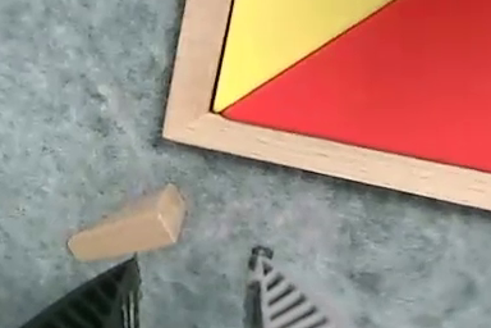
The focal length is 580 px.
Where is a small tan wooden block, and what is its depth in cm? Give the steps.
Pixel: (129, 227)
Edge pixels: (120, 210), (138, 251)
Span in pixels = √((138 − 120)² + (251 − 210)²) = 45 px
Physical span ≈ 1.2 cm
Distance = focal length × physical span ÷ span in pixels = 580 × 1.2 ÷ 45 = 15.5 cm
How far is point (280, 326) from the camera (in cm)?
9.9
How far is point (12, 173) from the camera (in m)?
0.165
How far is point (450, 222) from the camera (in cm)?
14.9
